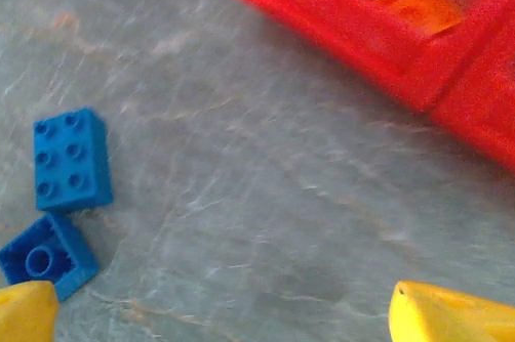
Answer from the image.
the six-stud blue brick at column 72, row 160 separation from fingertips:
12.9 cm
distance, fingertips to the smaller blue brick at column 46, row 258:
12.9 cm
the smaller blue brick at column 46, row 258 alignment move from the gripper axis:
8.4 cm left, 5.7 cm down
